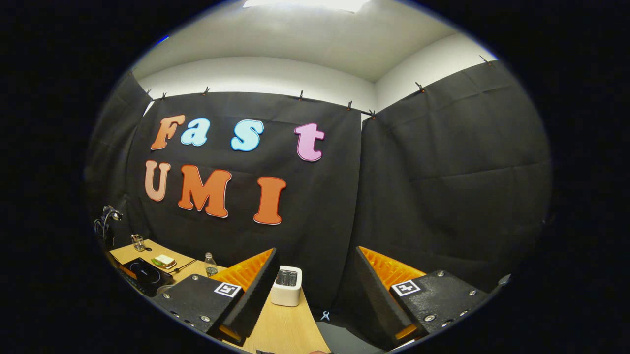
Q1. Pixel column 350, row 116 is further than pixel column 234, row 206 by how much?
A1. 14.5 centimeters

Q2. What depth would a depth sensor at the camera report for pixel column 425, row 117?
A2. 54.7 centimeters

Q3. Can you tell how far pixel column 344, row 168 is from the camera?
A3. 90.3 centimeters

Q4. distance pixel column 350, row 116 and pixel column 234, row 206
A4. 97.3 centimeters

